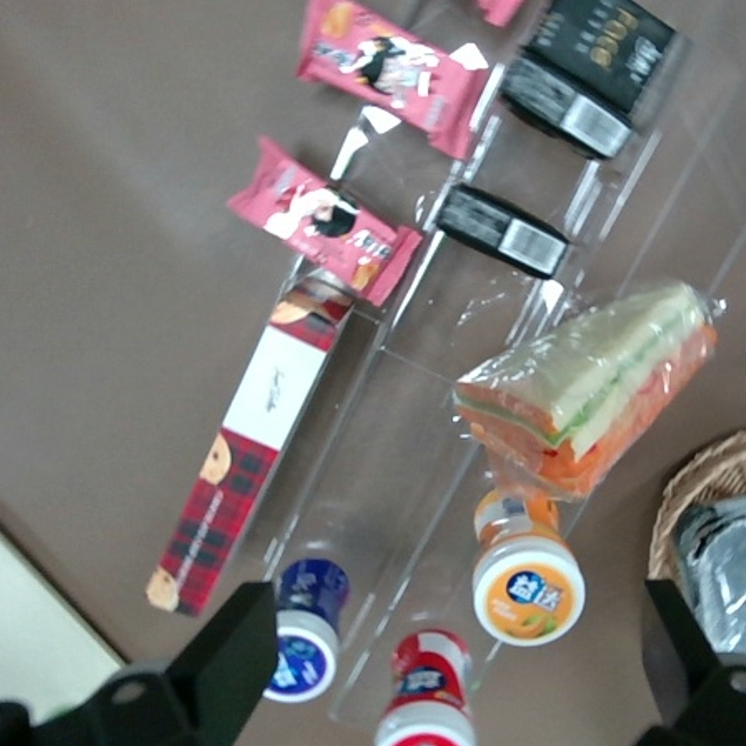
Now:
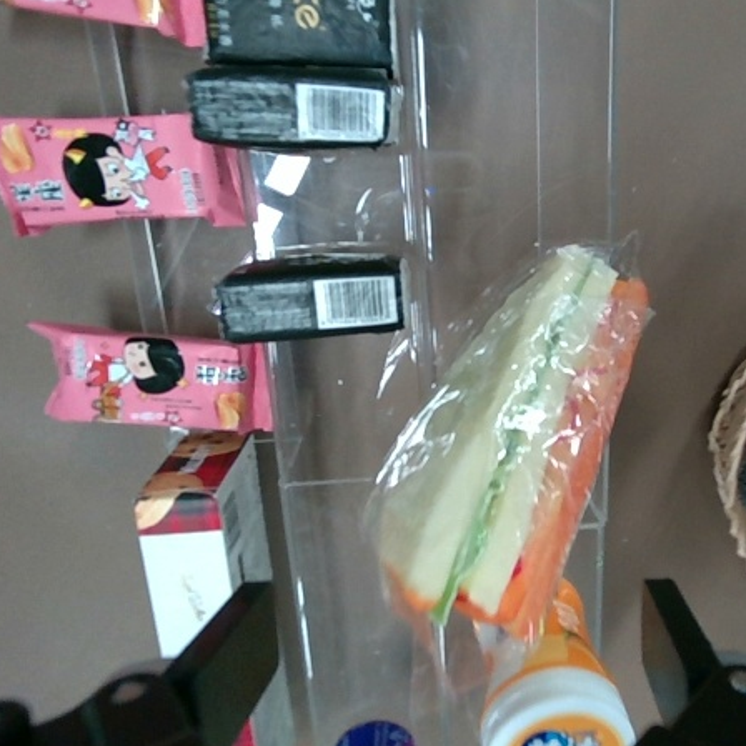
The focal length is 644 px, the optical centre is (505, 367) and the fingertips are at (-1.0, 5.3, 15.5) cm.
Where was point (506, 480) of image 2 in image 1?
[610, 393]
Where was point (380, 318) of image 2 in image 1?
[540, 265]
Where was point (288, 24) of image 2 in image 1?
[586, 54]
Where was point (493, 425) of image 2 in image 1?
[615, 358]
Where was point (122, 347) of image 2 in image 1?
[318, 188]
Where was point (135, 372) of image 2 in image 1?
[317, 211]
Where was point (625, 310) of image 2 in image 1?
[702, 343]
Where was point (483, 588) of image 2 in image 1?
[578, 444]
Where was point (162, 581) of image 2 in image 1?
[260, 367]
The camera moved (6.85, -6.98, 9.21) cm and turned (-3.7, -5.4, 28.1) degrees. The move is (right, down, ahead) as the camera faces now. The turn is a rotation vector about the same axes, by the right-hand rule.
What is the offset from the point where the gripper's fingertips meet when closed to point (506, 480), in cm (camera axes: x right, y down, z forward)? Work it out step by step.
In image 1: (610, 393)
Lens distortion: small
Corrected for the turn = (610, 393) rotated by (3.7, 5.4, -28.1) degrees = (661, 285)
Disparity in y = 285 − 480 = -195 px
Pixels from centre = 285 − 367 = -82 px
Depth = (focal length × move down − pixels from centre × move ahead) / disparity = (644 × (-6.98) − (-82) × 9.21) / (-195) = (-4495.12 − (-755.22)) / (-195) = -3739.9 / (-195) = 19.2 cm
Right of the camera = (x − centre x) × depth / focal length = (506 − 505) × 19.2 / 644 = 0.0 cm
Down from the camera = (y − centre y) × depth / focal length = (480 − 367) × 19.2 / 644 = 3.4 cm
From the fingertips = (right, down, depth) − fingertips = (0.0, 3.4, 19.2) − (-1.0, 5.3, 15.5) = (1.0, -1.9, 3.7) cm
Between the fingers? no
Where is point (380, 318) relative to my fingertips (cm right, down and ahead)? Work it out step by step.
In image 1: (540, 265)
Lens distortion: small
Corrected for the turn = (540, 265) rotated by (3.7, 5.4, -28.1) degrees = (536, 203)
Disparity in x = 536 − 380 = 156 px
Pixels from centre = 536 − 505 = 31 px
Depth = (focal length × move right − pixels from centre × move ahead) / disparity = (644 × 6.85 − 31 × 9.21) / 156 = (4411.4 − 285.51) / 156 = 4125.89 / 156 = 26.4 cm
Right of the camera = (x − centre x) × depth / focal length = (380 − 505) × 26.4 / 644 = -5.1 cm
Down from the camera = (y − centre y) × depth / focal length = (318 − 367) × 26.4 / 644 = -2.0 cm
From the fingertips = (right, down, depth) − fingertips = (-5.1, -2.0, 26.4) − (-1.0, 5.3, 15.5) = (-4.1, -7.3, 10.9) cm
Between the fingers? no
